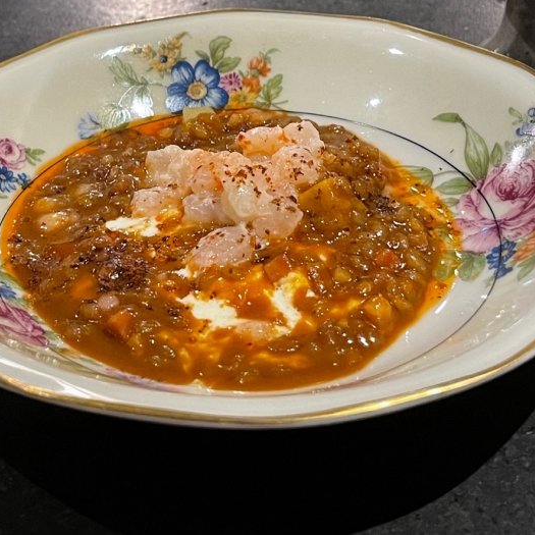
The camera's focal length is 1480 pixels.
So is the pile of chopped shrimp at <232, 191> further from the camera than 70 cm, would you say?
nope
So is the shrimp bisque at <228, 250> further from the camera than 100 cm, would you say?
nope
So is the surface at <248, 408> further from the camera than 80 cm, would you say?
nope
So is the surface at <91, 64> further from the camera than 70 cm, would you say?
nope
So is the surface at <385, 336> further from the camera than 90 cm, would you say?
nope
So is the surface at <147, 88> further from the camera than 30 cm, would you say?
yep
